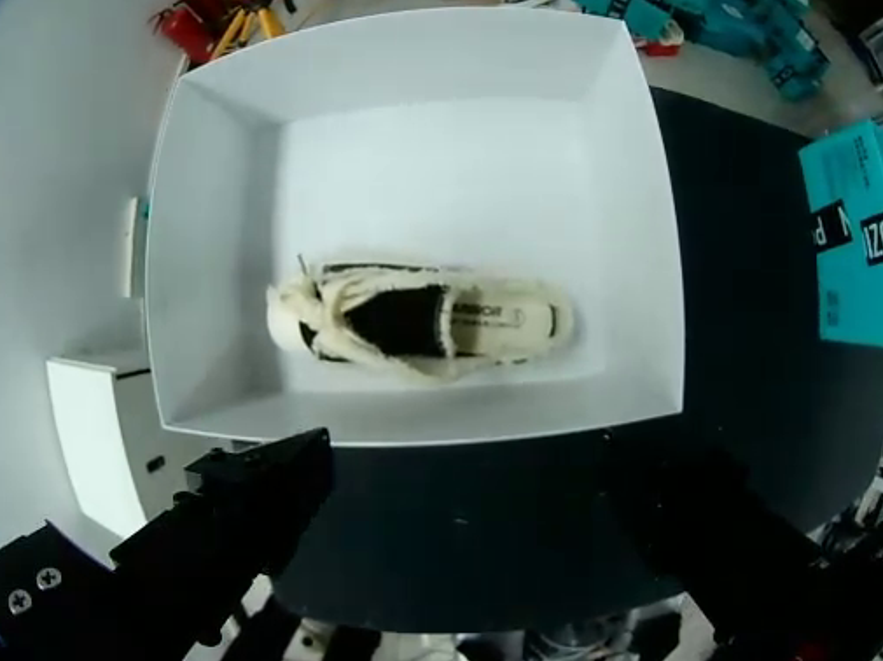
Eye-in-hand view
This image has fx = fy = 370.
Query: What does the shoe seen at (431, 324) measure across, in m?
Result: 0.082
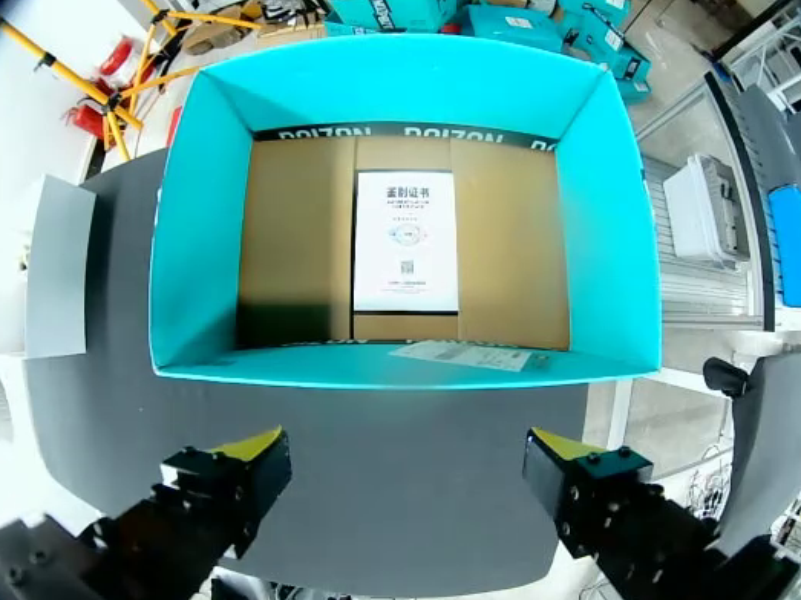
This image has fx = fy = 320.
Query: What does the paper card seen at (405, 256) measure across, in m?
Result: 0.110
